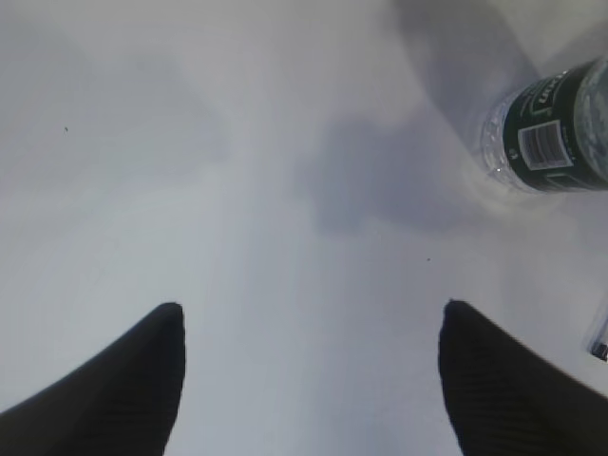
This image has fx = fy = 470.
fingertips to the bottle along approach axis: 107 millimeters.
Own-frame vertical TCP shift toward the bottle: Up.
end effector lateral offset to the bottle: Right: 104 millimeters.
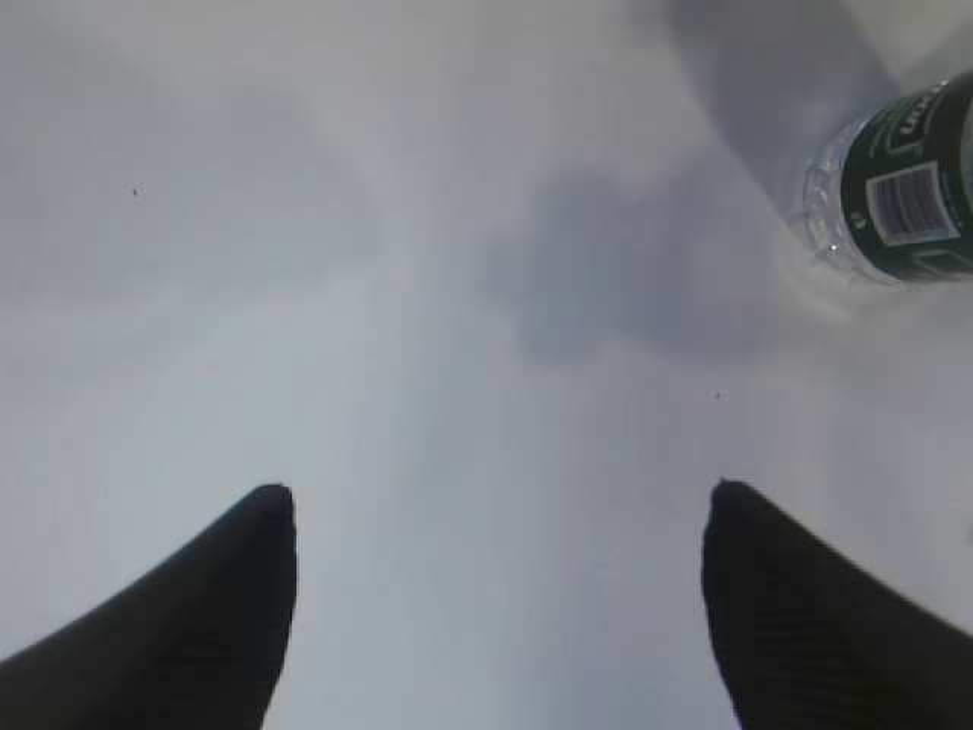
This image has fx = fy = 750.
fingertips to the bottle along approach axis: 114 millimeters.
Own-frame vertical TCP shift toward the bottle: Up.
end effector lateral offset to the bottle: Right: 111 millimeters.
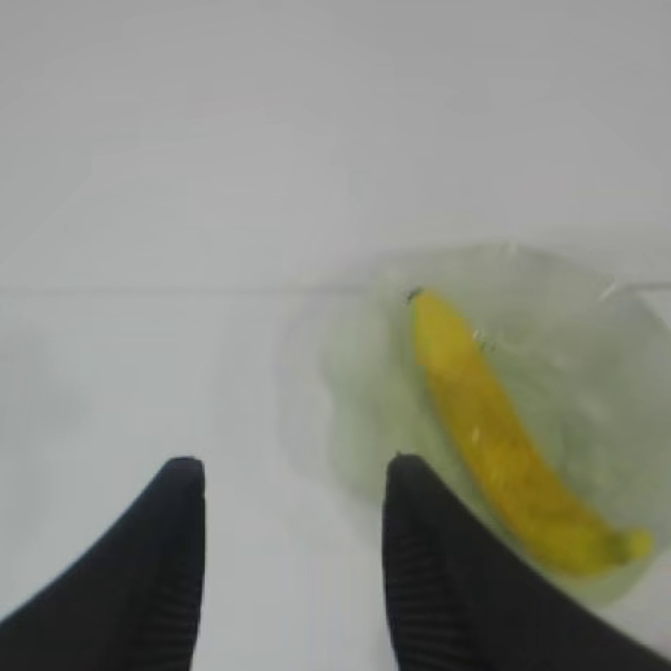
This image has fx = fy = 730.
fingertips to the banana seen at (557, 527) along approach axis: 207 millimeters.
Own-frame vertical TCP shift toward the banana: Down.
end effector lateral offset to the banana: Right: 135 millimeters.
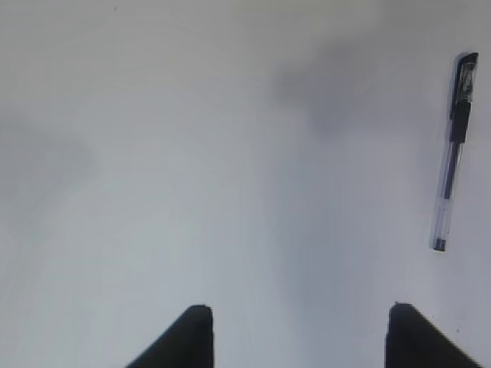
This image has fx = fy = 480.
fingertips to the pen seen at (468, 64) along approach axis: 277 millimeters.
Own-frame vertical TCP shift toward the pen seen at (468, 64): Up.
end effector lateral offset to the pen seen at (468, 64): Right: 128 millimeters.
